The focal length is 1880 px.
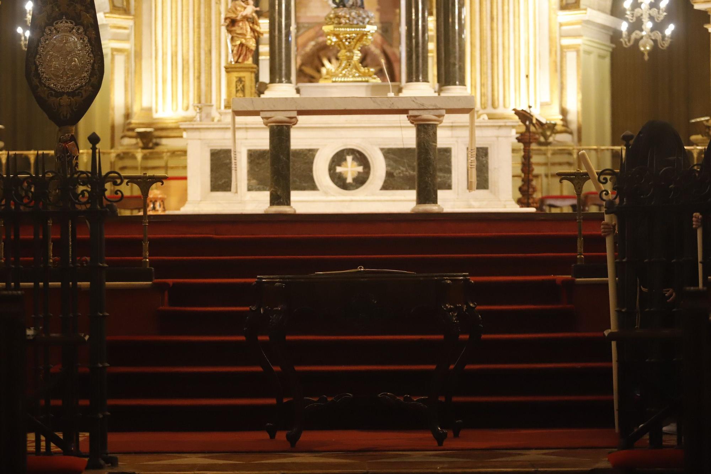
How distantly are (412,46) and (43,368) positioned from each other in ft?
37.6

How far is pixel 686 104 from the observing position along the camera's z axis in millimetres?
28621

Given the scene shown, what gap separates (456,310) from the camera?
9.25 m

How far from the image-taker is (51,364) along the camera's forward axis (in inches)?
450

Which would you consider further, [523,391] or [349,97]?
[349,97]

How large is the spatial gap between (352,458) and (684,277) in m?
1.76

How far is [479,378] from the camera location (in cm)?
1083

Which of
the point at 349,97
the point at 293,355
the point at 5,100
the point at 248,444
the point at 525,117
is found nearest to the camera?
the point at 248,444

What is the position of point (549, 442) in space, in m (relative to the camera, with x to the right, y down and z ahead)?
(0.96, 1.02, 9.32)

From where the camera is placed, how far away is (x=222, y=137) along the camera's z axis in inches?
825

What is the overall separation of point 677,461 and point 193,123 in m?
14.3

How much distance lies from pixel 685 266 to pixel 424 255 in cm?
525

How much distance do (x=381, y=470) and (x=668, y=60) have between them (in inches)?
862

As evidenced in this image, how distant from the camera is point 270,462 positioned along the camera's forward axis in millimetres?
8493

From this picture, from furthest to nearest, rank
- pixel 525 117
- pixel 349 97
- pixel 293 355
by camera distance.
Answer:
pixel 525 117 → pixel 349 97 → pixel 293 355

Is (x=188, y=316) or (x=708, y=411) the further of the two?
(x=188, y=316)

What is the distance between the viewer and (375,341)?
1121 cm

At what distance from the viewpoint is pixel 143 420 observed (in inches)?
409

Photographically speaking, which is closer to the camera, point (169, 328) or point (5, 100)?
point (169, 328)

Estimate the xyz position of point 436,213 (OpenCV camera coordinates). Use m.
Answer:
(0.67, -0.20, 15.71)

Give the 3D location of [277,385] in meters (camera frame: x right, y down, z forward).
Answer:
(-0.40, 0.75, 9.54)

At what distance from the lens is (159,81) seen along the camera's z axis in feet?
87.6

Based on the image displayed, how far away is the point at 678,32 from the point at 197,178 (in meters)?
10.5
